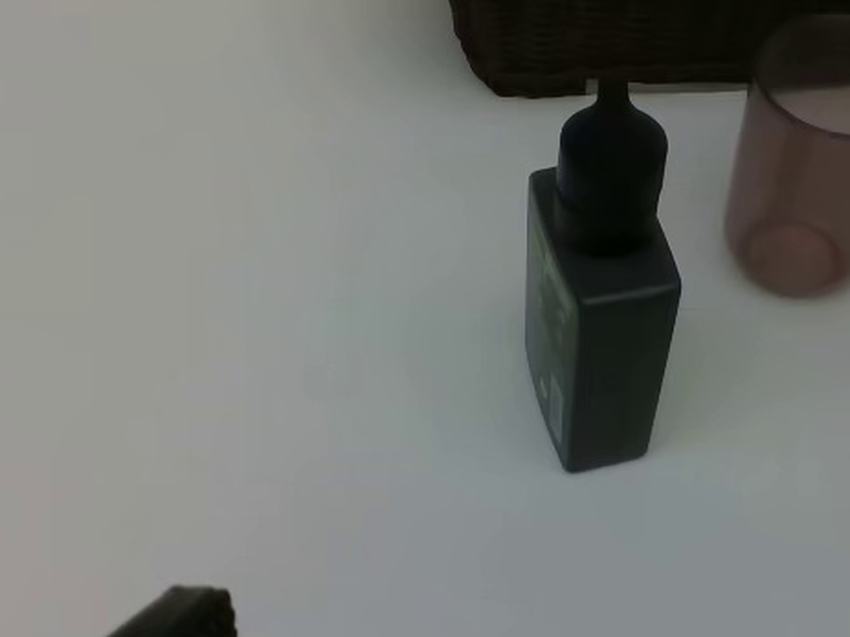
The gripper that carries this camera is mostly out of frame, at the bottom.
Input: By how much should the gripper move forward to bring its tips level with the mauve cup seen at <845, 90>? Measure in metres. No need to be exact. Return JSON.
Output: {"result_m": 0.31}
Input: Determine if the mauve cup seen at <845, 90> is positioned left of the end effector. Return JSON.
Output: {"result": false}
